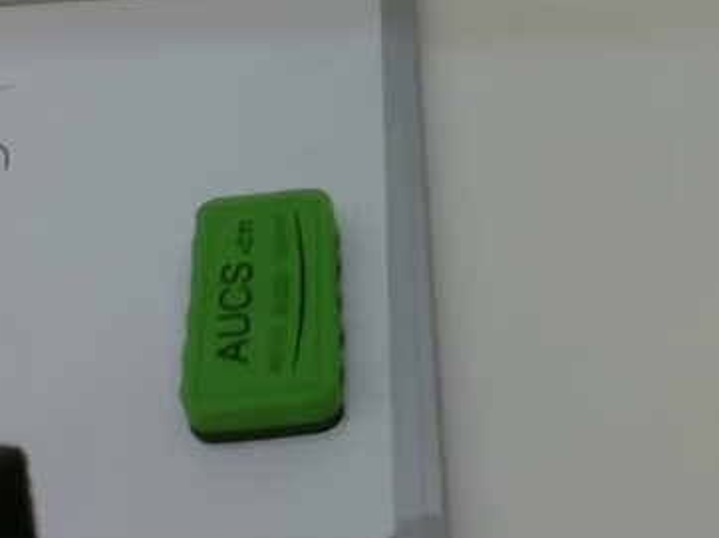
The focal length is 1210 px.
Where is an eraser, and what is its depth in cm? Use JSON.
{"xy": [267, 314], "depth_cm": 45.5}
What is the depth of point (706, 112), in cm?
55.8
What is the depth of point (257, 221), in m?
0.491
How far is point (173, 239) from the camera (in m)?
0.517
